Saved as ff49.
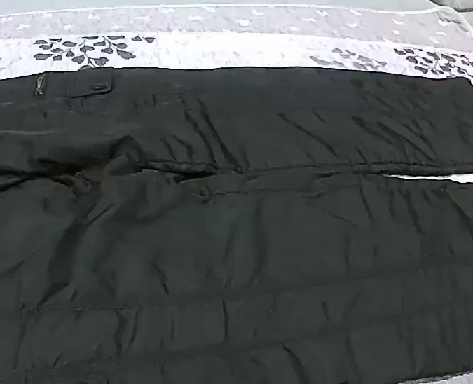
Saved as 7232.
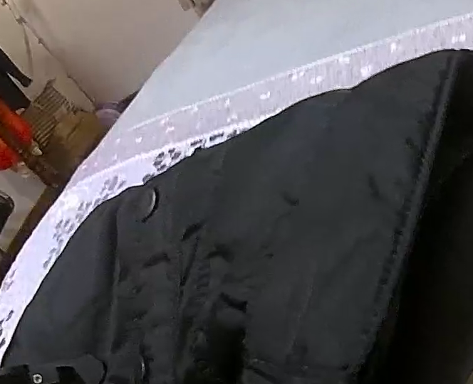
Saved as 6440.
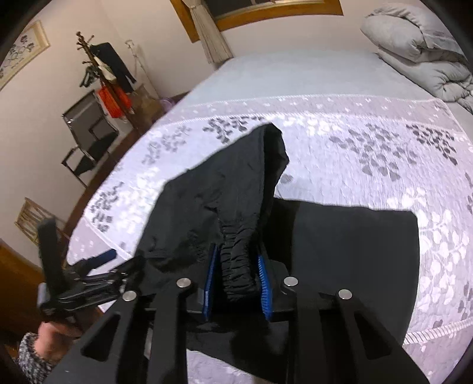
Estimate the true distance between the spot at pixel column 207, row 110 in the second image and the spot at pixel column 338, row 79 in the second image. 26.4 centimeters
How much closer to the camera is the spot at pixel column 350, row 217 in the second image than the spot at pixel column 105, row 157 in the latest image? 160.9 centimeters
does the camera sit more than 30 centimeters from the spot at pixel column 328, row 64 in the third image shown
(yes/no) yes
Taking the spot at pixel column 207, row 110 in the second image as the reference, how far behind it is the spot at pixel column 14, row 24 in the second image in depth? 159.0 centimeters
